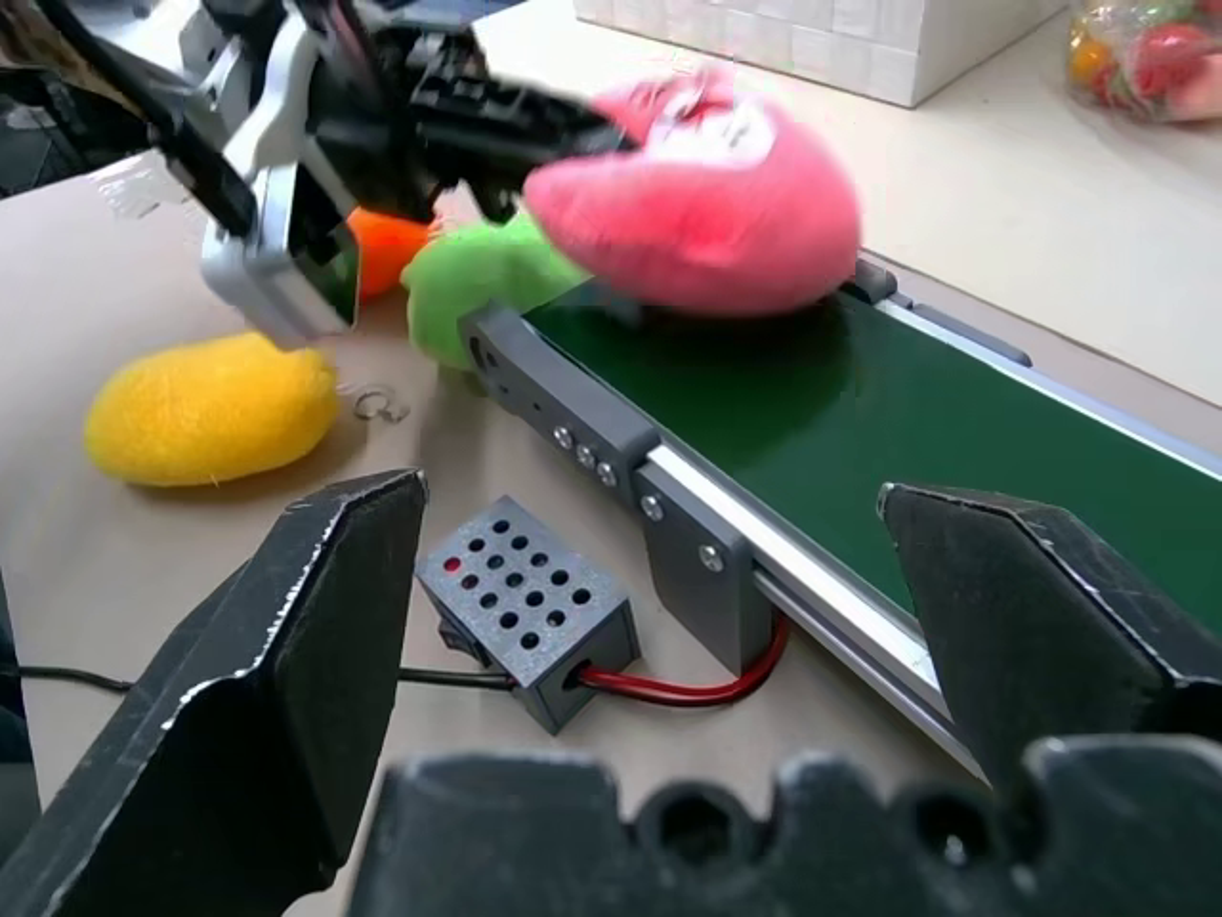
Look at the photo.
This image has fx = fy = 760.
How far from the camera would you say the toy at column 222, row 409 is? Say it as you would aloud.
Twenty-eight centimetres
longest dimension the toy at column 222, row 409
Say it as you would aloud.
Ten centimetres
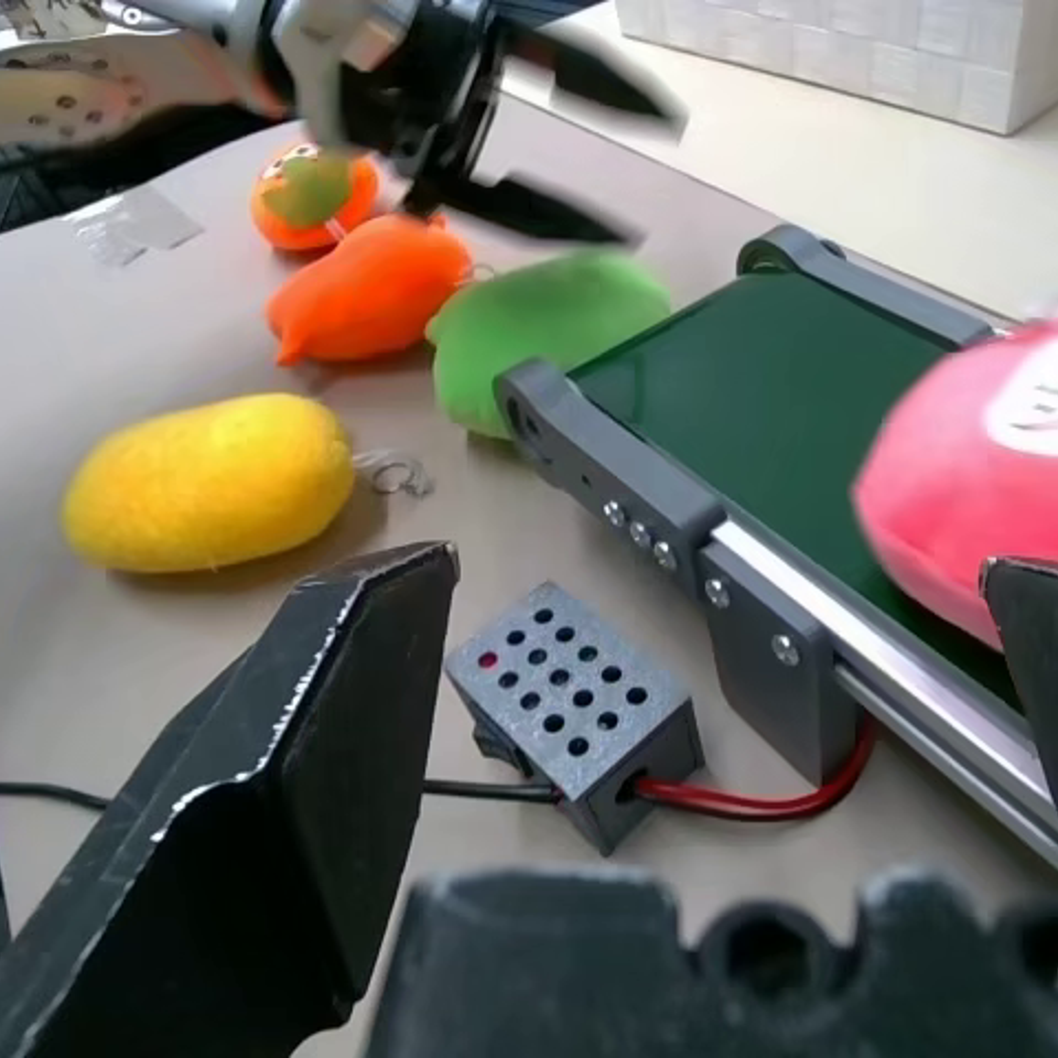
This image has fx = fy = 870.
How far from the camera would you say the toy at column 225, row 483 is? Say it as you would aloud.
Twenty-nine centimetres
